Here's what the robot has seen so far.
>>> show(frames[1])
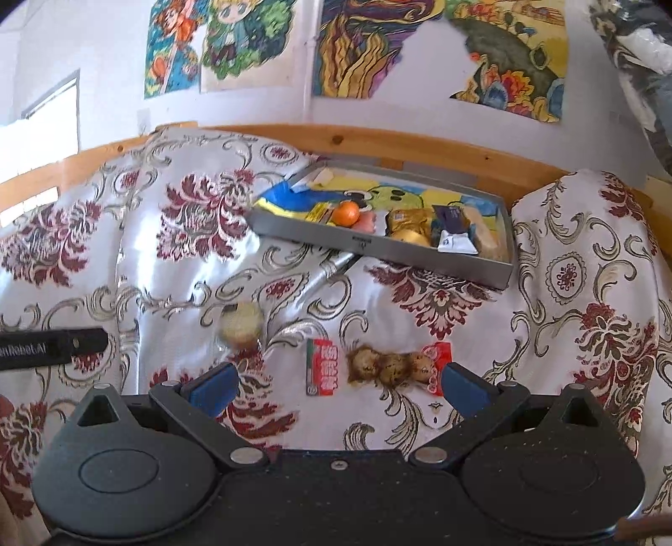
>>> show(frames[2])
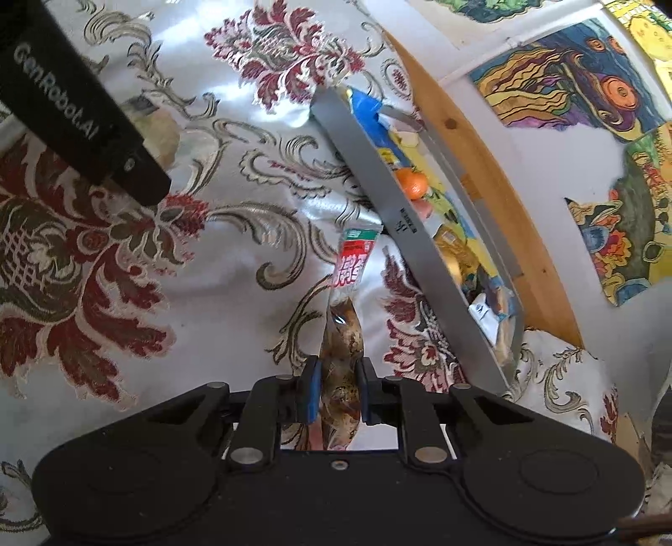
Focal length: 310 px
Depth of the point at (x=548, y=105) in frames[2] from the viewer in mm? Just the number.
398

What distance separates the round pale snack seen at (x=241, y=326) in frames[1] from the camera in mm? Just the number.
306

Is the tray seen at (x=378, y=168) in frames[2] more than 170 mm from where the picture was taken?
yes

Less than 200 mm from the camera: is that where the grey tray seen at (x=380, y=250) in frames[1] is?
no

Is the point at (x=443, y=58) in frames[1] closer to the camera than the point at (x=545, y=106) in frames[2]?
no

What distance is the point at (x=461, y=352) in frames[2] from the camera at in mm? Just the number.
263

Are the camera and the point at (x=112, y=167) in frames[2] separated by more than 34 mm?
yes

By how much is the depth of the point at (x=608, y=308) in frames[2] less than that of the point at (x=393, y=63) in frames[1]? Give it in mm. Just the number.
66

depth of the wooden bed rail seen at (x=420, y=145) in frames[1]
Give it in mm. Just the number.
515

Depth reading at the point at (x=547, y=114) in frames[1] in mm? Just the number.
452

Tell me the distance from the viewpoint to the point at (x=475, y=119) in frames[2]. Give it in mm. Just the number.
469

